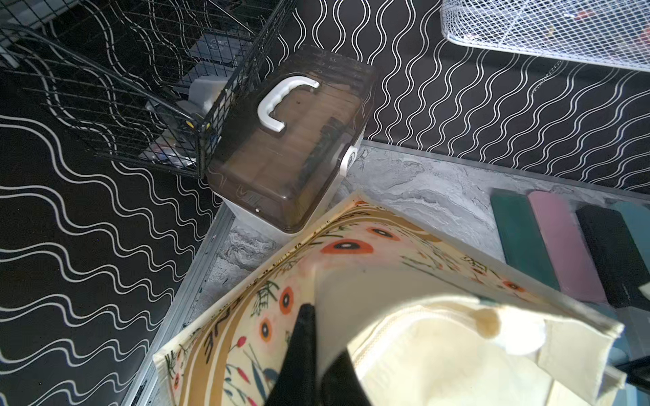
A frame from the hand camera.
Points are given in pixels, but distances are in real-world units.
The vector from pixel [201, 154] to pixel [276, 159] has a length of 14 centimeters.
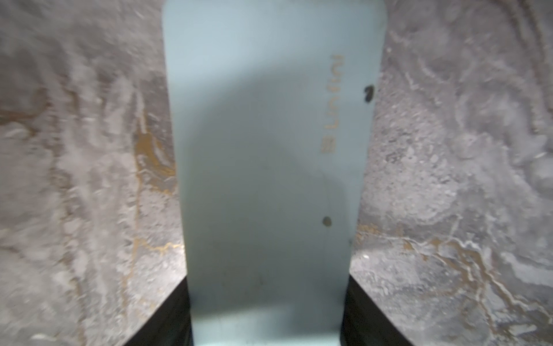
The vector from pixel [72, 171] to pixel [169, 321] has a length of 9 centimeters.
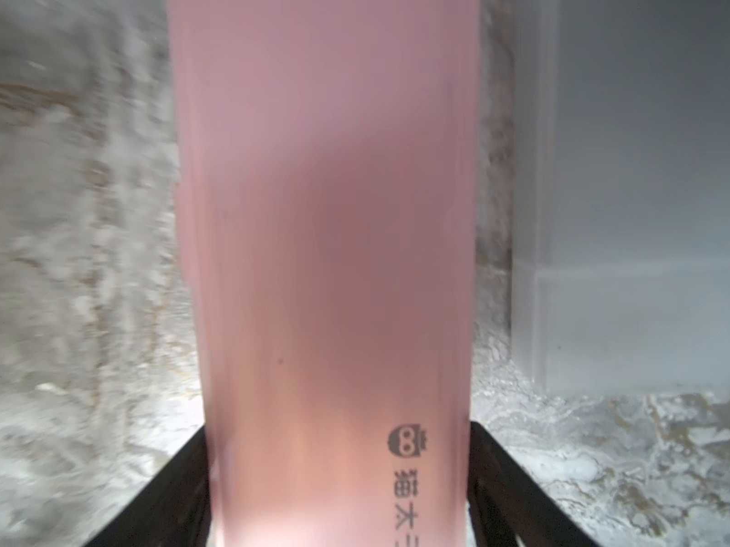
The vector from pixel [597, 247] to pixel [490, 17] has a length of 9 centimeters.
